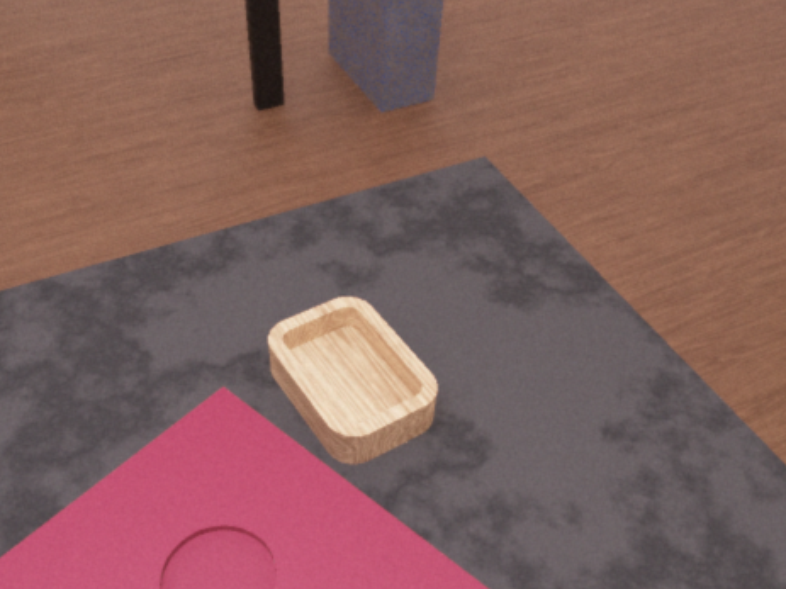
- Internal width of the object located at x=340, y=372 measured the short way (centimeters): 5.2 cm
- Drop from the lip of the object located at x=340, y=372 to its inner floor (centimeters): 1.8 cm
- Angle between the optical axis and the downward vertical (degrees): 46 deg
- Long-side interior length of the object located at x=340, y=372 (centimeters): 8.1 cm
